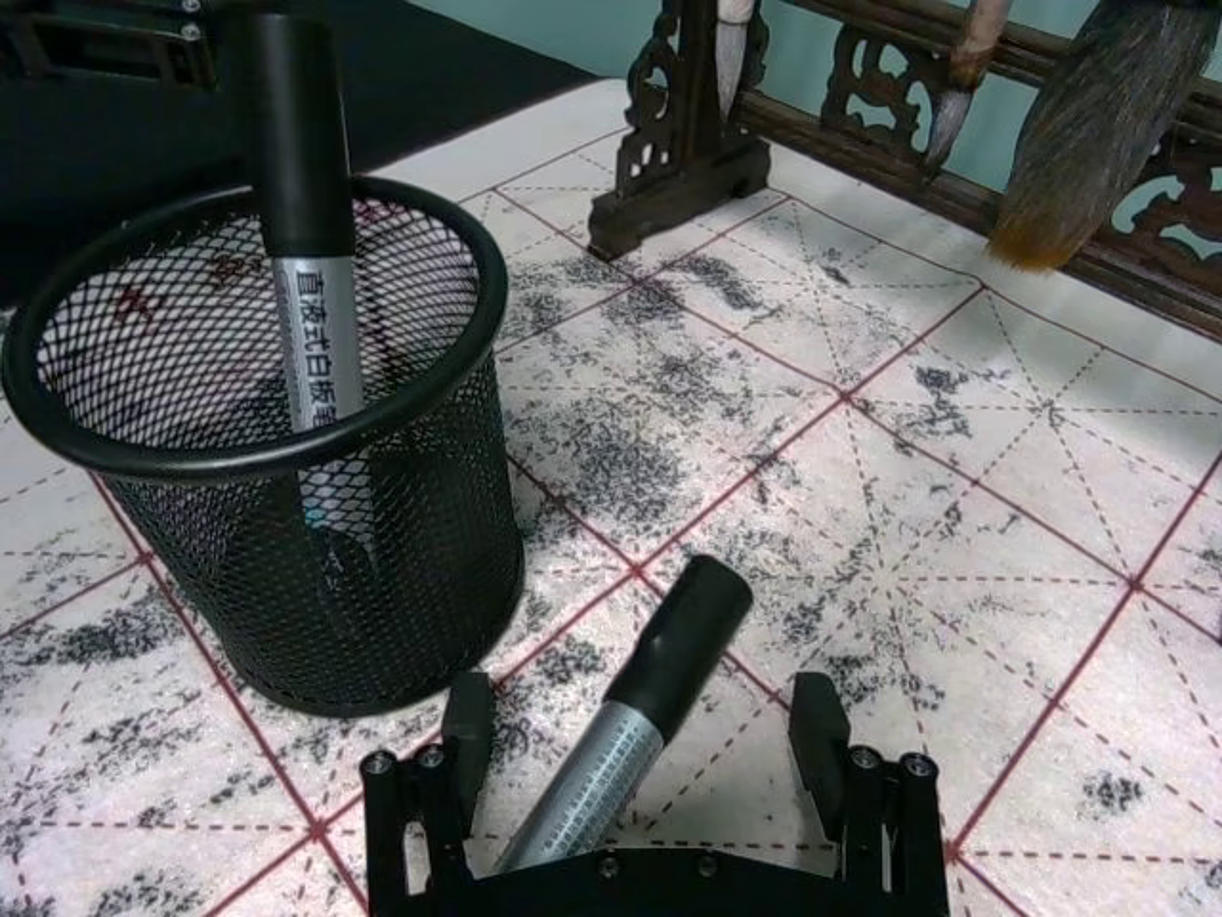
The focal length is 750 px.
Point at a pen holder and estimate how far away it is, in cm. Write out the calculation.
Position in the image: (142, 362)
Endpoints: (154, 212), (507, 618)
Span in pixels = sqrt((507 - 154)^2 + (618 - 212)^2) = 538 px
Actual span: about 12.6 cm
Distance from the camera = focal length * actual span / span in pixels = 750 * 12.6 / 538 = 17.6 cm
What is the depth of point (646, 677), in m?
0.177
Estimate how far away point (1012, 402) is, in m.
0.262
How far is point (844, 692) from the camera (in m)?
0.192
